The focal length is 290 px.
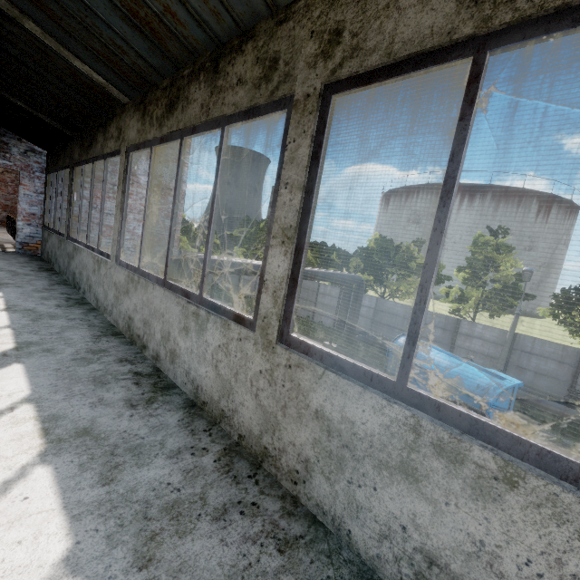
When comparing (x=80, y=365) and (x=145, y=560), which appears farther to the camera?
(x=80, y=365)

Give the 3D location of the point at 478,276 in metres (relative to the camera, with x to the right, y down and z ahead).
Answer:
(14.91, -1.04, 23.00)

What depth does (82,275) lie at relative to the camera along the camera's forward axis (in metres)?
5.13

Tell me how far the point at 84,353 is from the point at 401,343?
1451cm

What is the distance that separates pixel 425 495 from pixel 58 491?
1.76 meters

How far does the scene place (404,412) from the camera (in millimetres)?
1274

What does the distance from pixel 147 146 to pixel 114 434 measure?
9.88ft

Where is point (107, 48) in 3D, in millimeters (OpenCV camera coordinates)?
(-1832, -2424, 2910)

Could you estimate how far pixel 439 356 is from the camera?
1314 centimetres

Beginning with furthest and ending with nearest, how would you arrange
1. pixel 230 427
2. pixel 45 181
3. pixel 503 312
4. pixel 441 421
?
1. pixel 503 312
2. pixel 45 181
3. pixel 230 427
4. pixel 441 421

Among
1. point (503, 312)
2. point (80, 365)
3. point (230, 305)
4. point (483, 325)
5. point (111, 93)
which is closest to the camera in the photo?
point (80, 365)

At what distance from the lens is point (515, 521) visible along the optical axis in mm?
1010

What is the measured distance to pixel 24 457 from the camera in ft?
5.35

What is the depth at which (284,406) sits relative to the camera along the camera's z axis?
5.79ft

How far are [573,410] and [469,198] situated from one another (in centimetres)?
7471

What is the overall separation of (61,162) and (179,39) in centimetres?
606

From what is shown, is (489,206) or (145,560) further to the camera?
(489,206)

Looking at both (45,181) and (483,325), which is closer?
(45,181)

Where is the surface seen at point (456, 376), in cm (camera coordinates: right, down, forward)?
(678, 353, 1183)

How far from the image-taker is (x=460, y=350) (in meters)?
18.7

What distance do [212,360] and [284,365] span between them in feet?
2.58

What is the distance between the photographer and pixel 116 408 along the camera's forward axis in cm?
220

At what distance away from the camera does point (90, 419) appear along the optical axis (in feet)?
6.66
